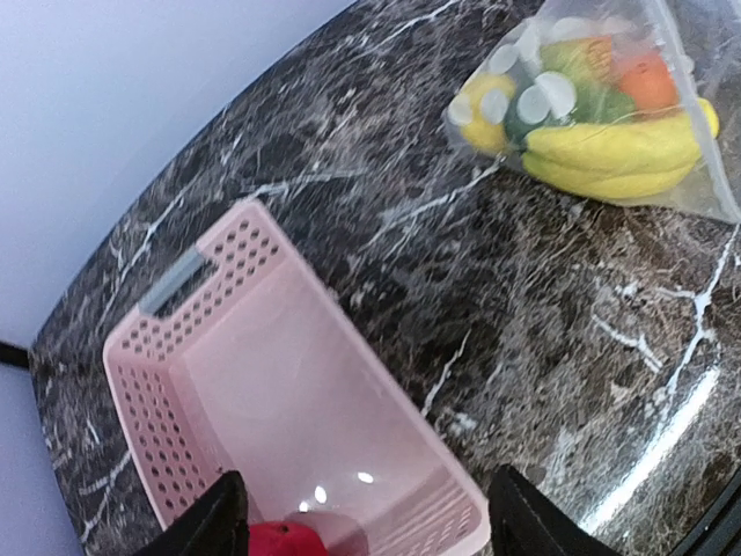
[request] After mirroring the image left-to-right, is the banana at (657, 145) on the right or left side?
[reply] left
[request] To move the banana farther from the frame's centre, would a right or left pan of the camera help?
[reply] left
